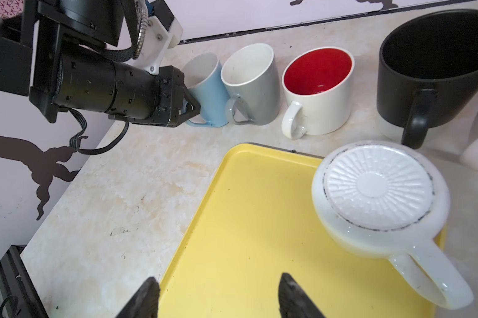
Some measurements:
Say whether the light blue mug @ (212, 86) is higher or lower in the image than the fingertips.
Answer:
The light blue mug @ (212, 86) is higher in the image.
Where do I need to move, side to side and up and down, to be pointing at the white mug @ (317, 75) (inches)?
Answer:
You'd go 5.9 in right and 2.5 in up.
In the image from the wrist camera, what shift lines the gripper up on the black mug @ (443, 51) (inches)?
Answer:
Shift 9.5 in right and 3.6 in up.
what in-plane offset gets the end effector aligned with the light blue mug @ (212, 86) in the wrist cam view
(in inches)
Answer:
0.1 in left and 1.8 in up in the end effector's frame.
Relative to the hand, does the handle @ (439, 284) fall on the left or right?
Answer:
Easy: right.
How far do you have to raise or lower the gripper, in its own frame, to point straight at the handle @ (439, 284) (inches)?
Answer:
The TCP, moving up or down in the end effector's frame to center on the handle @ (439, 284), needs to go 1.5 in down.
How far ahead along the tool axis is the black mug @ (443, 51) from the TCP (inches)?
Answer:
I'd say 7.2 in.
